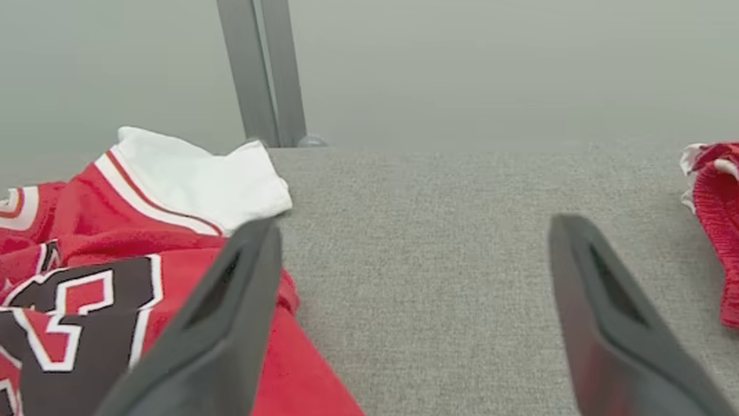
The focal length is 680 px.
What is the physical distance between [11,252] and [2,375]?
3.70 inches

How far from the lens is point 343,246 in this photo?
14.37 inches

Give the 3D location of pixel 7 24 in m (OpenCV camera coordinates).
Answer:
(-0.415, -0.211, 0.778)

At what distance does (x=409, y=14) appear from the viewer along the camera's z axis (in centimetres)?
72.0

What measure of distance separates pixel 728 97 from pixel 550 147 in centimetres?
38.9

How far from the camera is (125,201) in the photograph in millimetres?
386

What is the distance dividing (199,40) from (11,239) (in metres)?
0.494

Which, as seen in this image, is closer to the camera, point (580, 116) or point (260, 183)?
point (260, 183)

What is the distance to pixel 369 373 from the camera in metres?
0.284

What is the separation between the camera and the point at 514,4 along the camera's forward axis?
701 millimetres

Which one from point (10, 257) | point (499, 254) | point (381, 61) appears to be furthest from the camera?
point (381, 61)

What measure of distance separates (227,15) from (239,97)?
0.096 m

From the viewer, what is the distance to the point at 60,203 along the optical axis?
14.60 inches

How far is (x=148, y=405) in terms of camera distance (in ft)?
0.243

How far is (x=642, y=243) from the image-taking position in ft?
1.149

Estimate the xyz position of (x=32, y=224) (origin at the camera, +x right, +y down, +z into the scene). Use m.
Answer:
(-0.168, 0.008, 0.343)

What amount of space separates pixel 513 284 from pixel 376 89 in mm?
479

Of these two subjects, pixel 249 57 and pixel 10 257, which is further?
pixel 249 57

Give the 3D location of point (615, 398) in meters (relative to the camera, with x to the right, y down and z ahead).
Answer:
(0.029, 0.023, 0.081)

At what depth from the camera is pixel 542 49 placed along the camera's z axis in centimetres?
72.4

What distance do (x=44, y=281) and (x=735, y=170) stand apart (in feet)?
0.962

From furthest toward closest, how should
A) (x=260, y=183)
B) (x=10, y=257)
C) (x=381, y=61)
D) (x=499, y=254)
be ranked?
(x=381, y=61) > (x=260, y=183) > (x=499, y=254) > (x=10, y=257)
